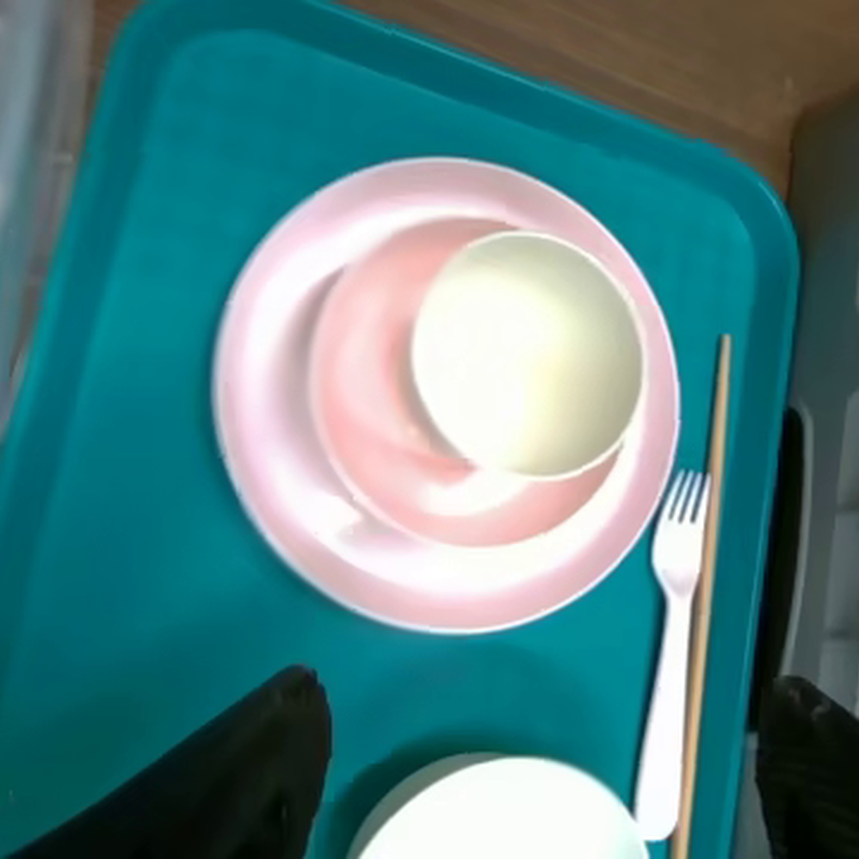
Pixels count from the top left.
1. Is the width of the small white bowl near 526,349 above 10 cm?
No
2. What's the actual width across the pale pink plate near 297,454 in centimeters?
18.7
3. Which has the larger distance to the camera, the thin wooden chopstick near 712,526 or the teal tray near 94,480?
thin wooden chopstick
4. how far away is the larger white bowl near 497,819 from the camera in this shot
I need it in centimeters.
27.0
5. If I'm looking through this camera, how far away is the small white bowl near 526,349 in centimeters?
25.9
